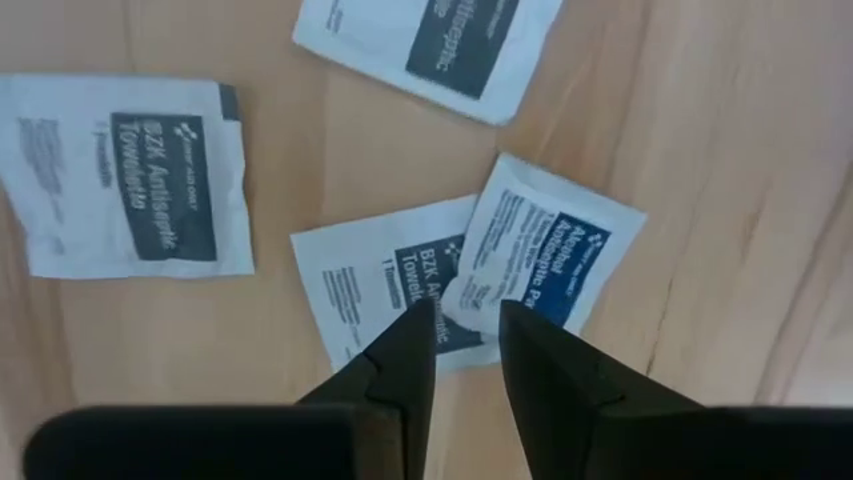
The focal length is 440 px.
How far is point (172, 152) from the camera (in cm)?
10.2
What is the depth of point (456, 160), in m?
0.112
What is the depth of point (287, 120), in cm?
10.3
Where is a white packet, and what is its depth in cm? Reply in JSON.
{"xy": [123, 162], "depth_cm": 10.1}
